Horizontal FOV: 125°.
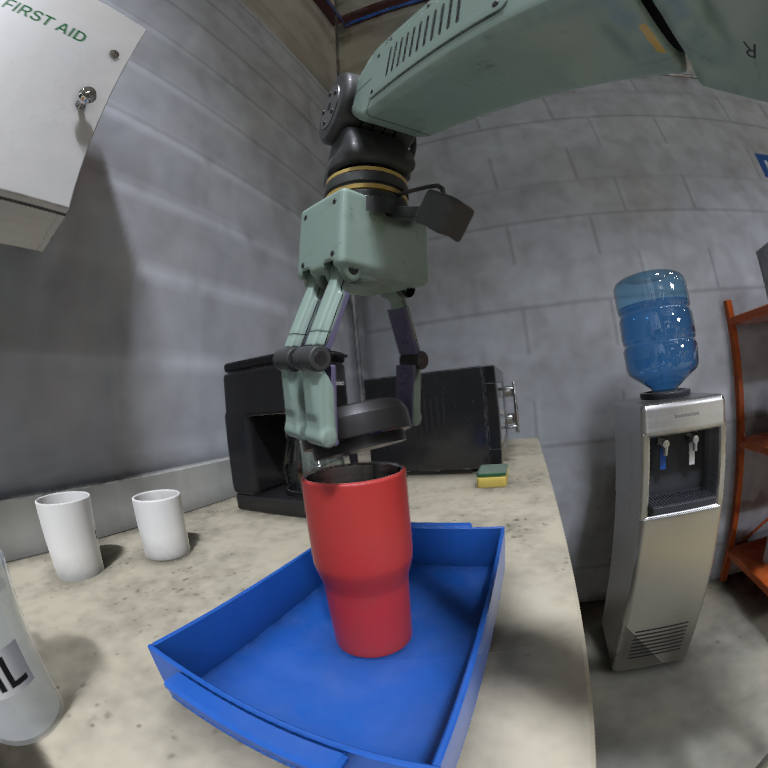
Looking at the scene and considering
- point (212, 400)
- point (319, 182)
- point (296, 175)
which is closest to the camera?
point (212, 400)

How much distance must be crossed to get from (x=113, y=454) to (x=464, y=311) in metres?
1.394

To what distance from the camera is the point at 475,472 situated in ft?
2.823

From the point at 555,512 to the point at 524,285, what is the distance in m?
1.161

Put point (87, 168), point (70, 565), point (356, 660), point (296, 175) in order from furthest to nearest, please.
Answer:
1. point (296, 175)
2. point (87, 168)
3. point (70, 565)
4. point (356, 660)

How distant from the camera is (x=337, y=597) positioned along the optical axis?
22.7cm

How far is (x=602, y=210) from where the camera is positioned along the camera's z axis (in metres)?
1.249

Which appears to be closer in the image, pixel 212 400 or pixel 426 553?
pixel 426 553

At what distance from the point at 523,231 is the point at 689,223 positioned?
86.1 centimetres

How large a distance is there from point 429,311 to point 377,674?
149.1cm

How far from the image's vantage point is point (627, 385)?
4.047ft

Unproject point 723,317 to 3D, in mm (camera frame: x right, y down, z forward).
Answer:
(1525, -299, 1031)

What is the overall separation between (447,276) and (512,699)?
1563 mm

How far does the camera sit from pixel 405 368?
27.5cm

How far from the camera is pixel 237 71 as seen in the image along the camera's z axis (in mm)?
847

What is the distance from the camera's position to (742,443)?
941 mm

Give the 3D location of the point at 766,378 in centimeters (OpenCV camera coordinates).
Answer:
(177.4, -2.6, 92.7)

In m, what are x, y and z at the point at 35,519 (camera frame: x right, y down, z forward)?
(-0.562, 0.218, 0.334)

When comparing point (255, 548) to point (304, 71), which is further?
point (304, 71)

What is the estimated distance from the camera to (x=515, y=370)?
1424mm

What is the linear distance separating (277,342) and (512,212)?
46.91 inches

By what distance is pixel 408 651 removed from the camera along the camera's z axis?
8.88 inches

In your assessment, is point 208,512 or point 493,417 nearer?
point 208,512
